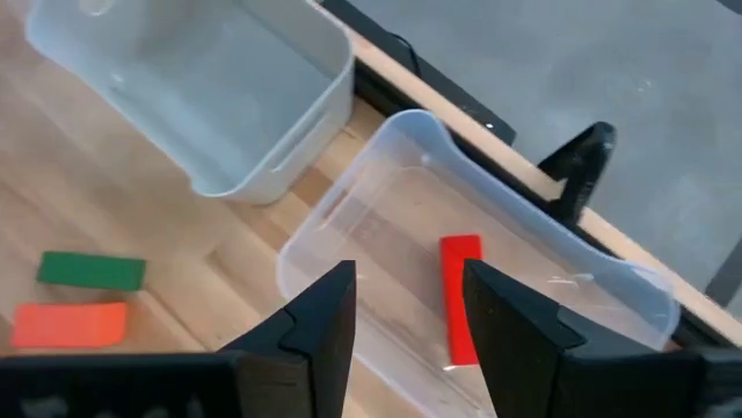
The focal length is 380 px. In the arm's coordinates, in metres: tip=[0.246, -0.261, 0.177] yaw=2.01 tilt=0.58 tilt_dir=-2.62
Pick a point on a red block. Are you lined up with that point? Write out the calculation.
Red block: pixel (462, 245)
Going straight down, the gripper lands at: (403, 287)
Offset right in the image ≈ 0.043 m
Offset up in the image ≈ 0.030 m
Image right, in the arm's axes = (cos(yaw), sin(yaw)) = (cos(2.01), sin(2.01)) = (-0.425, 0.905)
Image up, in the arm's axes = (-sin(yaw), cos(yaw)) = (-0.905, -0.425)
Move = offset right × image right + offset up × image up = 0.043 × (-0.425, 0.905) + 0.030 × (-0.905, -0.425) = (-0.045, 0.026) m
Goal = tip + move = (0.246, -0.261) + (-0.045, 0.026) = (0.201, -0.235) m
Distance to move = √((-0.045)² + 0.026²) = 0.052 m
Lined up (within 0.02 m)? 0.052 ≥ 0.02, so no
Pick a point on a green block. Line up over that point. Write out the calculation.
Green block: pixel (71, 268)
Going straight down, the gripper lands at: (403, 287)
Offset right in the image ≈ -0.257 m
Offset up in the image ≈ 0.013 m
Image right, in the arm's axes = (cos(yaw), sin(yaw)) = (cos(2.01), sin(2.01)) = (-0.425, 0.905)
Image up, in the arm's axes = (-sin(yaw), cos(yaw)) = (-0.905, -0.425)
Move = offset right × image right + offset up × image up = -0.257 × (-0.425, 0.905) + 0.013 × (-0.905, -0.425) = (0.097, -0.238) m
Goal = tip + move = (0.246, -0.261) + (0.097, -0.238) = (0.343, -0.499) m
Distance to move = √(0.097² + (-0.238)²) = 0.257 m
Lined up before moving (within 0.02 m)? 0.257 ≥ 0.02, so no
